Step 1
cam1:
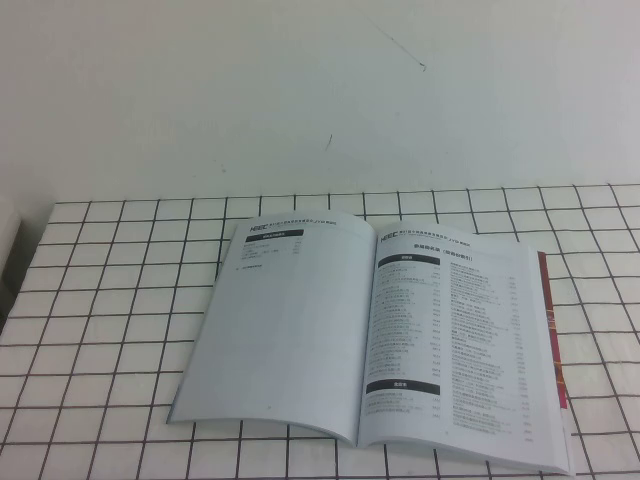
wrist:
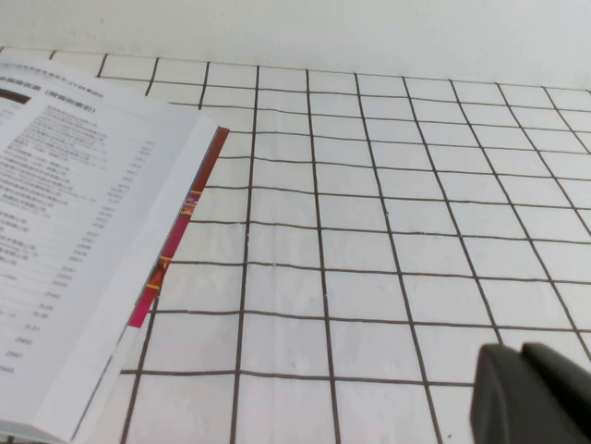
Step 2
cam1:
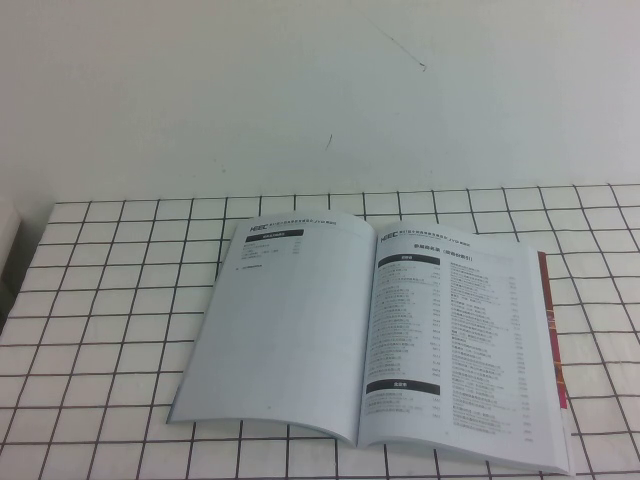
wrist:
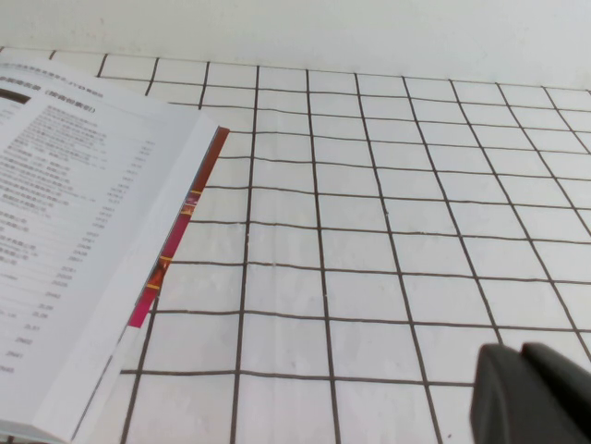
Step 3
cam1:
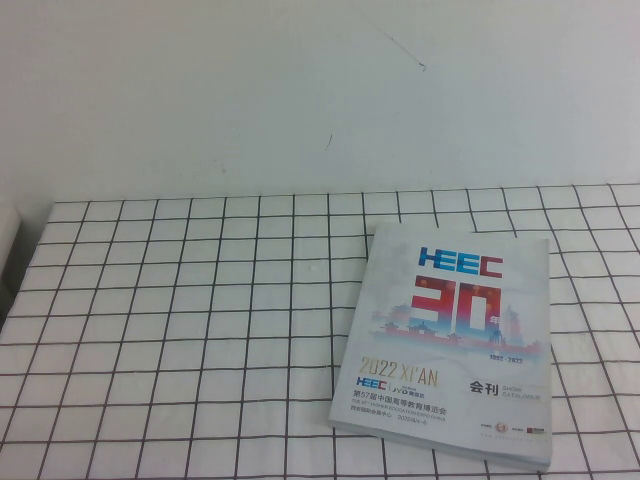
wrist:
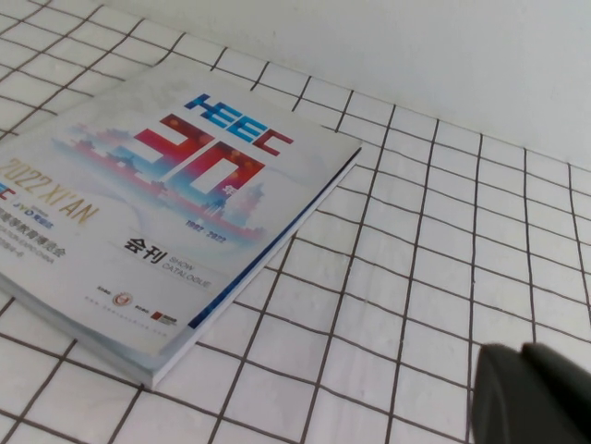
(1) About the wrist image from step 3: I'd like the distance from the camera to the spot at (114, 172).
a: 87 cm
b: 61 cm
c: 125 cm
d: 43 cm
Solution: d
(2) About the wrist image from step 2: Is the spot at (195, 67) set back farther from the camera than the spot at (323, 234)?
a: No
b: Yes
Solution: b
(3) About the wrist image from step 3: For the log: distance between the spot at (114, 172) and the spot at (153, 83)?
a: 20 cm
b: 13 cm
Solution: b
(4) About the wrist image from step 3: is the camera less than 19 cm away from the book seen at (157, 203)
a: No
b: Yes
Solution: a
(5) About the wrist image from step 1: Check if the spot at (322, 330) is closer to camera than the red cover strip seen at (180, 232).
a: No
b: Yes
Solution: b
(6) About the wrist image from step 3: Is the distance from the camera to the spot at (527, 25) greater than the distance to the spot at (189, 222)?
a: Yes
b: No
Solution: a
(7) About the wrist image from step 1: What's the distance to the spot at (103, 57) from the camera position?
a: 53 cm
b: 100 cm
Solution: a
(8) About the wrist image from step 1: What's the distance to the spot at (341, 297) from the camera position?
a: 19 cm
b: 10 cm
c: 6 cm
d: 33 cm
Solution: d
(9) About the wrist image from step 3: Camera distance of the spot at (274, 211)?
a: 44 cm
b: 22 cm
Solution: a
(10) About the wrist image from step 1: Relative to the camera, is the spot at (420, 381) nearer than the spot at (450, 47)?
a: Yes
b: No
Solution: a
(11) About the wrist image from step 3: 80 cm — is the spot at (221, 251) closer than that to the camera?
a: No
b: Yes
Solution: b
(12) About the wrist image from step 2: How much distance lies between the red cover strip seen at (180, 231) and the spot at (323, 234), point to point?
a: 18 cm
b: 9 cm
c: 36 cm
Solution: b
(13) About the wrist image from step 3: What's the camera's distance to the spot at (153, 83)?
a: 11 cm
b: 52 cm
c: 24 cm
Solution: b
